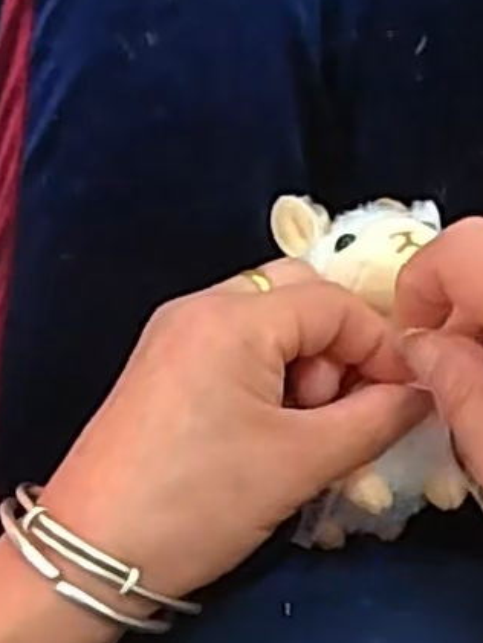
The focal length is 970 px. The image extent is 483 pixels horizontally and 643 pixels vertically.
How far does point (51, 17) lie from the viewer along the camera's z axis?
0.315 meters

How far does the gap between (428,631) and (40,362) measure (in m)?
0.154

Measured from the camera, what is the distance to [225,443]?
0.906 feet

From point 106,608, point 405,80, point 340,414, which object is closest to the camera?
point 106,608

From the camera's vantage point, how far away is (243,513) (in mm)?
279

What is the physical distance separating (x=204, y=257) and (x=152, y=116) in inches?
1.95

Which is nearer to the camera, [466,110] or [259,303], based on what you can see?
[259,303]

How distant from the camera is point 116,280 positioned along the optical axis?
321 mm

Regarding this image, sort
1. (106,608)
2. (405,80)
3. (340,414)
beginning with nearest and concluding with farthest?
(106,608) → (340,414) → (405,80)

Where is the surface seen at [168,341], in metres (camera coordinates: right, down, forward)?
(-0.022, 0.006, 0.286)

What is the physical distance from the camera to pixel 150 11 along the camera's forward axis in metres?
0.310

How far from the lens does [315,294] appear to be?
30.0 centimetres

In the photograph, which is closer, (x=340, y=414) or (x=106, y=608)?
(x=106, y=608)

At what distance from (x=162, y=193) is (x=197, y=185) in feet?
0.040

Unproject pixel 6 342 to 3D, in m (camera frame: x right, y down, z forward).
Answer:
(-0.082, 0.007, 0.331)

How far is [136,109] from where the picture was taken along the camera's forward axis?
0.313 m

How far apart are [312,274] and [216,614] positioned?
0.397 ft

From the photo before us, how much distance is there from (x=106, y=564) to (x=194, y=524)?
0.027 metres

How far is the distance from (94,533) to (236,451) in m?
0.046

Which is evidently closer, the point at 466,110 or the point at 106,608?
the point at 106,608

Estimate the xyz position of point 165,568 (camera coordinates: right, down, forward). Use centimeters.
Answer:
(-2.2, 7.0, 27.2)

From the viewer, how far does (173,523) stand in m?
0.271

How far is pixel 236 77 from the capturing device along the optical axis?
1.061 ft
